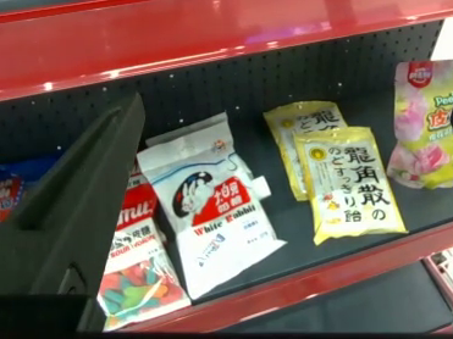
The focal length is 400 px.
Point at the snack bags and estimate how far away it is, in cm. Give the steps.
Location: (351, 181)
Edges: (308, 191), (386, 176)
Apparent span = sqrt((386 - 308)**2 + (191 - 176)**2) = 79 px
True span ~ 12.0 cm
Distance = focal length * true span / apparent span = 400 * 12.0 / 79 = 60.8 cm
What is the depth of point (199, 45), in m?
0.207
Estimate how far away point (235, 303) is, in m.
0.498
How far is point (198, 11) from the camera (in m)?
0.202
